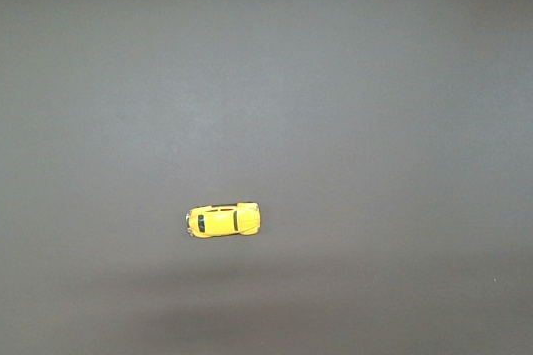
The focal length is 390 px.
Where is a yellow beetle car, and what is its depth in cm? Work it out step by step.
Pixel: (223, 219)
Opposite edges: (187, 222), (260, 217)
Apparent size = sqrt((260 - 187)**2 + (222 - 217)**2) = 73 px
True size ~ 10.7 cm
Depth = focal length * true size / apparent size = 390 * 10.7 / 73 = 57.2 cm
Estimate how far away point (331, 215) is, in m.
0.59
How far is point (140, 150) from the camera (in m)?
0.58
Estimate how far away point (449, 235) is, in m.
0.60
